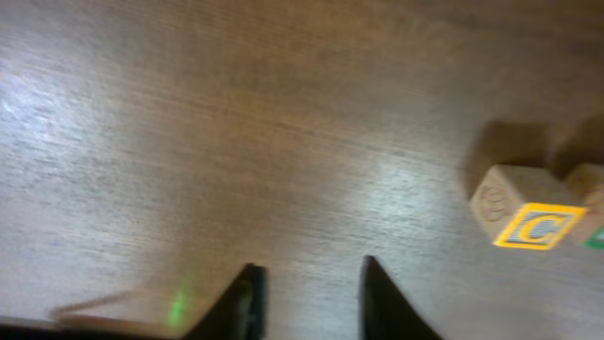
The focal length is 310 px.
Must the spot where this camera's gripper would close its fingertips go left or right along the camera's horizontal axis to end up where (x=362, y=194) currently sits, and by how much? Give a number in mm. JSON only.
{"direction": "right", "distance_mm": 36}

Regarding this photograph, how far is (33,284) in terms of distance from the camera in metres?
0.230

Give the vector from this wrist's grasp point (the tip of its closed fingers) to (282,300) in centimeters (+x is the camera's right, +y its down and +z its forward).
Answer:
(-1.5, 6.9, 14.6)

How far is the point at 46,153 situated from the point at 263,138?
4.62 inches

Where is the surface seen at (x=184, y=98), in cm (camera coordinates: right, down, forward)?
(-5.6, -3.4, 14.4)

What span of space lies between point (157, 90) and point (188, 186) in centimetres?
5.7

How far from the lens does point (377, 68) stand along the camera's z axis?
134mm

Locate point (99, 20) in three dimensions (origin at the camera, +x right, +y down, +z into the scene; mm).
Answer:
(-83, -62, 124)

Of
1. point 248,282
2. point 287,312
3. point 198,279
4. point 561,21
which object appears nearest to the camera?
point 248,282

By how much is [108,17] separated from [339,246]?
0.172 meters

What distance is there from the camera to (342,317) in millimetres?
256

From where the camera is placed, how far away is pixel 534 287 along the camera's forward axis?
0.757 ft

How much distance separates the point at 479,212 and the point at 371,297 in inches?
4.77

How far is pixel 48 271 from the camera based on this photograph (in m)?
0.221

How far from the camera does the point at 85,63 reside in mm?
134

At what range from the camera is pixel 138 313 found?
25.3 cm

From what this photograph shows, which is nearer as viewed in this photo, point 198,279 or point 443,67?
point 443,67

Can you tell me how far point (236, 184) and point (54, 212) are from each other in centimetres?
11.7

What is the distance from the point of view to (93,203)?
0.182 meters

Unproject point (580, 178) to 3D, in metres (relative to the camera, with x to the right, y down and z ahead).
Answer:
(0.148, 0.005, 0.162)

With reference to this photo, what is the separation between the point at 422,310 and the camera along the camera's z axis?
24.9 centimetres

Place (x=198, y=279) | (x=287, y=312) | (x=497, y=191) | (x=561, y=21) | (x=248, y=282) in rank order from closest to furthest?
(x=248, y=282) < (x=561, y=21) < (x=497, y=191) < (x=198, y=279) < (x=287, y=312)

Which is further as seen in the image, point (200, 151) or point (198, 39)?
point (200, 151)

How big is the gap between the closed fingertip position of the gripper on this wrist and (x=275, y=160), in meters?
0.080

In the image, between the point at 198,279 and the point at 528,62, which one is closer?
the point at 528,62

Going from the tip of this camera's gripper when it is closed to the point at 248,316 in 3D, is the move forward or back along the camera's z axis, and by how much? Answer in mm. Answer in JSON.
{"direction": "back", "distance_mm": 18}

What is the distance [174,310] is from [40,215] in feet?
0.397
